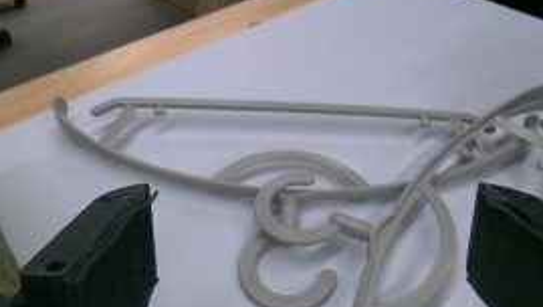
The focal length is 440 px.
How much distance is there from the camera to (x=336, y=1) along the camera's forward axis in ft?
1.929

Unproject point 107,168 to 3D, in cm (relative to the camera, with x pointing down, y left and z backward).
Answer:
(1.2, 13.1, -34.7)

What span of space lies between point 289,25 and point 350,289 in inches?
14.07

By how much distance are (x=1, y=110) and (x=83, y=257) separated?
17.04 inches

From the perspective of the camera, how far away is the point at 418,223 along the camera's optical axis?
310 mm

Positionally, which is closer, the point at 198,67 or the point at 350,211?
the point at 350,211

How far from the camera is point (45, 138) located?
14.65 inches

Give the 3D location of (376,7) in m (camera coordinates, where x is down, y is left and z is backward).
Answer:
(-0.187, -0.134, -0.575)

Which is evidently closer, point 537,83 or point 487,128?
point 487,128

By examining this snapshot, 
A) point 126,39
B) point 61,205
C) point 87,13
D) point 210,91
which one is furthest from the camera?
point 87,13

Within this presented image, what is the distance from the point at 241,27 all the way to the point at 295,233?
0.351 m

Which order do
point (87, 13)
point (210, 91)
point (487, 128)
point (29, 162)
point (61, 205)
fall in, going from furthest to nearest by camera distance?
point (87, 13), point (210, 91), point (487, 128), point (29, 162), point (61, 205)

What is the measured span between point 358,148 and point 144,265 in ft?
0.985

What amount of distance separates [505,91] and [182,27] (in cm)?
37.8

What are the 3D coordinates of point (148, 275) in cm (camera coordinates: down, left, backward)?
(2.6, 2.6, -8.9)

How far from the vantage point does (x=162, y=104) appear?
0.380 meters

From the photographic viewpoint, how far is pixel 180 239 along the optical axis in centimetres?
29.6

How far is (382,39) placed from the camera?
51.2cm

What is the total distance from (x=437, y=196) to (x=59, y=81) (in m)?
0.390

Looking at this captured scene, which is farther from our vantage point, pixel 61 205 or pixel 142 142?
pixel 142 142

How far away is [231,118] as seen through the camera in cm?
39.8

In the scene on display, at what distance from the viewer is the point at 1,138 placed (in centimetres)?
37.1

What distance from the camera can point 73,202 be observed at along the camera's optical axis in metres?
0.318
